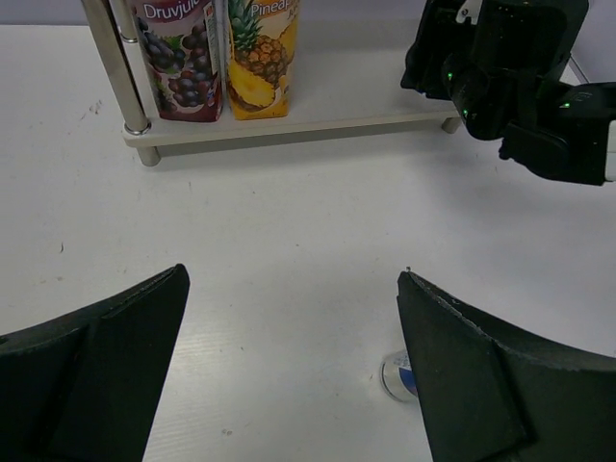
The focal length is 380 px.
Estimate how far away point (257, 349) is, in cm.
41.5
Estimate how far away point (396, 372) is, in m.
0.41
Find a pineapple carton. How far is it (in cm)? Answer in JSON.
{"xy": [260, 26], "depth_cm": 35.2}
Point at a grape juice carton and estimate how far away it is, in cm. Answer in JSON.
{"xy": [178, 38], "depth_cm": 34.5}
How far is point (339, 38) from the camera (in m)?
0.56
